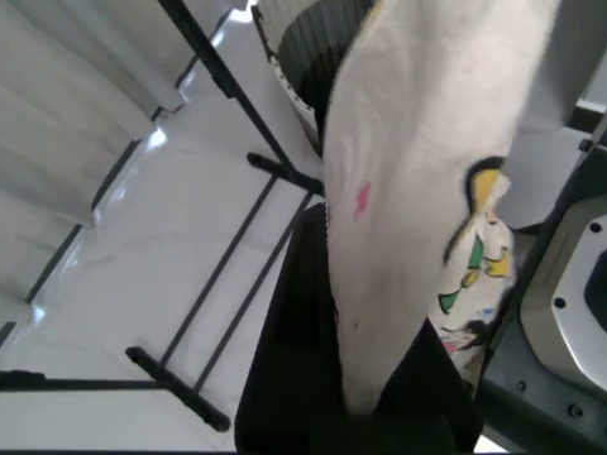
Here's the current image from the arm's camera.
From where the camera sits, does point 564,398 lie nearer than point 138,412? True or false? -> true
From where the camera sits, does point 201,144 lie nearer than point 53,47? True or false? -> false
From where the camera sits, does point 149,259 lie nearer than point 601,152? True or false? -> false
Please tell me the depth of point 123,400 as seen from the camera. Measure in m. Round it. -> about 1.22m
